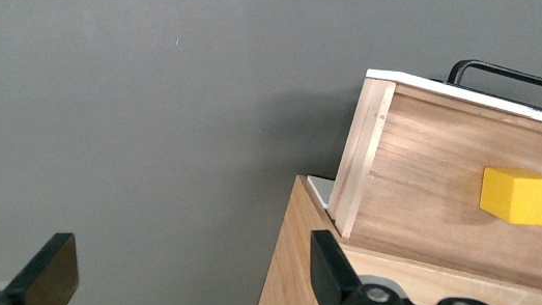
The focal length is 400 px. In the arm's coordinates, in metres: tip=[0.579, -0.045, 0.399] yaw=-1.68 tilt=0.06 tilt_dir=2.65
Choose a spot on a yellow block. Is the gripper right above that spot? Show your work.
Yellow block: at (515, 194)
Spot straight below the gripper: (220, 109)
Offset right in the image ~ 0.298 m
Offset up in the image ~ -0.066 m
Image right, in the arm's axes = (cos(yaw), sin(yaw)) = (cos(-1.68), sin(-1.68)) = (-0.109, -0.994)
Image up, in the arm's axes = (-sin(yaw), cos(yaw)) = (0.994, -0.109)
Move = offset right * image right + offset up * image up = 0.298 * (-0.109, -0.994) + (-0.066) * (0.994, -0.109) = (-0.098, -0.289) m
Goal = tip + move = (0.579, -0.045) + (-0.098, -0.289) = (0.481, -0.334) m
Distance to move = sqrt((-0.098)**2 + (-0.289)**2) = 0.305 m
Lined up (within 0.02 m)? 0.305 >= 0.02, so no
